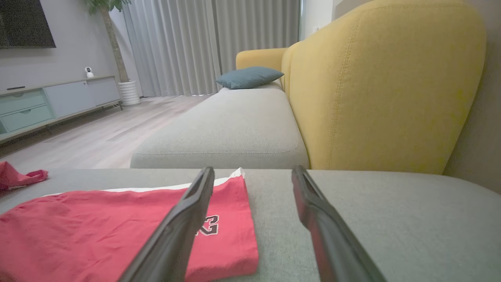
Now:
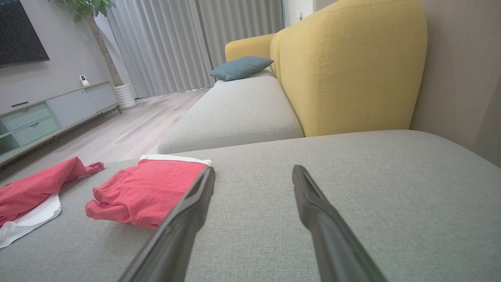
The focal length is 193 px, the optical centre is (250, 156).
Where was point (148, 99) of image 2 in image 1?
[153, 99]
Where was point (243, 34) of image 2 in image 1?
[256, 45]
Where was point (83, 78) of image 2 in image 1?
[88, 70]
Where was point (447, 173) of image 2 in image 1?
out of view
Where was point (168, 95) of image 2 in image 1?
[174, 97]
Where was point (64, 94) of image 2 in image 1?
[64, 83]
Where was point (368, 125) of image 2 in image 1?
[395, 162]
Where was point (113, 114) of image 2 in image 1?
[114, 110]
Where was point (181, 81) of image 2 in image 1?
[189, 84]
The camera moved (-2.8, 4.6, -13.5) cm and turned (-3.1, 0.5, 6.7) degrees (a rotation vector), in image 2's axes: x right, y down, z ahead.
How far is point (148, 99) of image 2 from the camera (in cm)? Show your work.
In image 1: (153, 99)
Lens distortion: small
Corrected for the turn = (153, 99) rotated by (3.1, -0.5, -6.7) degrees = (143, 99)
Disparity in x = 143 - 148 = -5 px, too small to triangulate
Depth ≈ 363.3 cm
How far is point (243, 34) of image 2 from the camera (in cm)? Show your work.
In image 1: (256, 45)
Lens distortion: small
Corrected for the turn = (256, 45) rotated by (3.1, -0.5, -6.7) degrees = (240, 31)
Disparity in x = 240 - 243 = -3 px, too small to triangulate
Depth ≈ 328.7 cm
